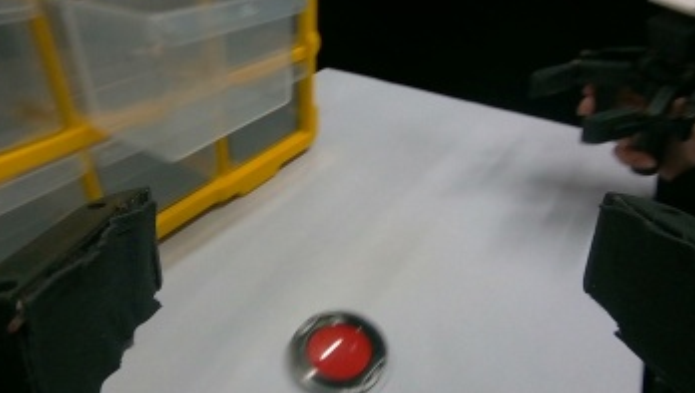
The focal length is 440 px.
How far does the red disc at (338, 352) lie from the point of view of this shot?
0.28 m
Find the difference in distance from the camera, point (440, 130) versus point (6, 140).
0.33 m
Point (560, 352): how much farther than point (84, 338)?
0.23 m
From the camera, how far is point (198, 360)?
0.27 m
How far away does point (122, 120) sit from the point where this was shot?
0.25 m
